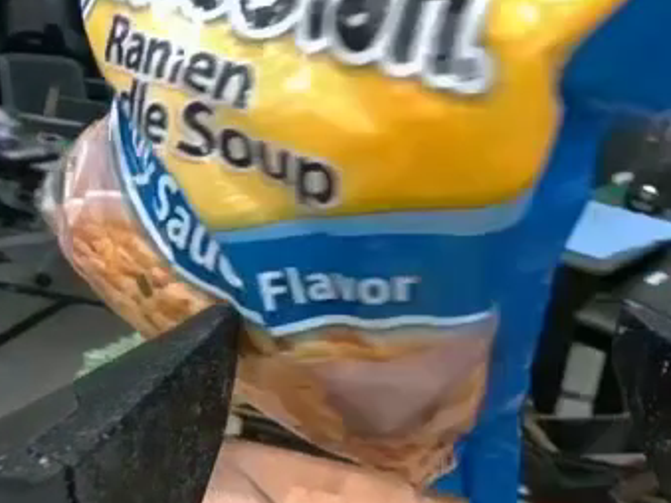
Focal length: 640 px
Along the camera's viewing axis, the blue-and-yellow ramen packet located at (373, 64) is 0.09 metres out.
The lateral offset of the blue-and-yellow ramen packet from the gripper fingertips is 0.01 metres left.
Aligning the fingers with the blue-and-yellow ramen packet, as seen in the wrist camera, takes a vertical move of 0.04 metres up.
